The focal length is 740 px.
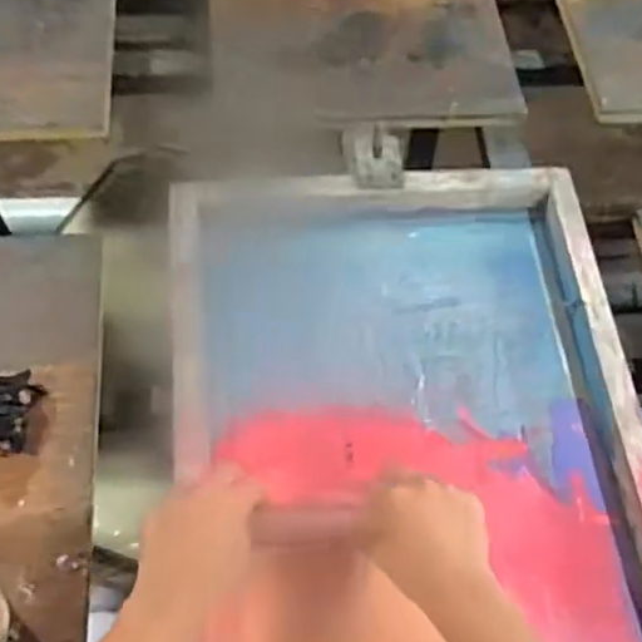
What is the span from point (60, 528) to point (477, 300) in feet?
1.598

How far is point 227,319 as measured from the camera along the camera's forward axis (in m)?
0.789

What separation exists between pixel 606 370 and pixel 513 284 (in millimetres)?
156

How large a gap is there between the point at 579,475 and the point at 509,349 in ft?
0.525

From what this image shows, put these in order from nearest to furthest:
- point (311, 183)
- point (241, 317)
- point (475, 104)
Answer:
point (241, 317) → point (311, 183) → point (475, 104)

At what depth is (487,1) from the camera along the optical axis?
3.669 ft

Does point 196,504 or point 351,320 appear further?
point 351,320

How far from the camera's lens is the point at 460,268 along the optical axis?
2.778 feet

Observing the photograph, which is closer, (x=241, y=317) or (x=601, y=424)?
(x=601, y=424)

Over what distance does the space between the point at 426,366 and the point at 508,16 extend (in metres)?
1.860

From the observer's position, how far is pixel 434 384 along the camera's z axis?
0.760 metres

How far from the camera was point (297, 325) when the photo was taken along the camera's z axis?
80.3cm

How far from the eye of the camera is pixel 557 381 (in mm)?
759

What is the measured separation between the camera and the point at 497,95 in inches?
40.98

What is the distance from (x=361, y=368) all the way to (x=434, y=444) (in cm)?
11.6

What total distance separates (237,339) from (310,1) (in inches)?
21.91

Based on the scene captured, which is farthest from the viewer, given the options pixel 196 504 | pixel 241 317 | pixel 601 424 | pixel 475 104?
pixel 475 104

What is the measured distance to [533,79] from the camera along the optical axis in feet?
3.729

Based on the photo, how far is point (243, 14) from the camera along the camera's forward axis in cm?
111.7

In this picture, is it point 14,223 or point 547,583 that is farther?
point 14,223

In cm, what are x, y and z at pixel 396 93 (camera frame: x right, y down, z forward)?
(10.4, -29.1, 103.8)

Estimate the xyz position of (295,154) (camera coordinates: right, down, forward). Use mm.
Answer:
(-32, -222, 1085)

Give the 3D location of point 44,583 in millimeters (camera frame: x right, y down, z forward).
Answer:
(-244, 233, 635)
